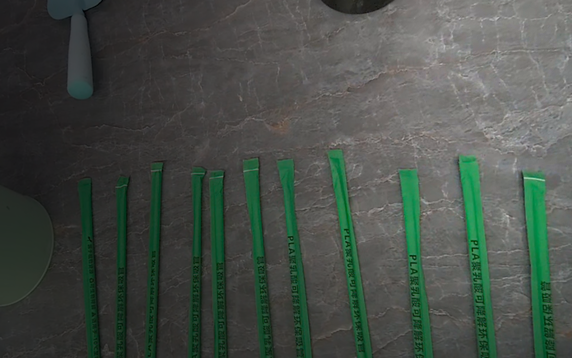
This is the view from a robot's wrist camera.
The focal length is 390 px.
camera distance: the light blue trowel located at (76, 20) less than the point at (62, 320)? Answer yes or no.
No
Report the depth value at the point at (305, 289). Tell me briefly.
Looks like 33.1 cm.
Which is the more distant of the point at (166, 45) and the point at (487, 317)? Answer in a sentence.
The more distant is the point at (166, 45).
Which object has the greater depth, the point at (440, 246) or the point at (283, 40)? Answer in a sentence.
The point at (283, 40) is more distant.
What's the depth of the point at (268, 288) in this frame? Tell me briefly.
Estimated at 33.2 cm.
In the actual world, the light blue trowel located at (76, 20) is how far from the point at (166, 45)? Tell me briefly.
About 11.1 cm apart.
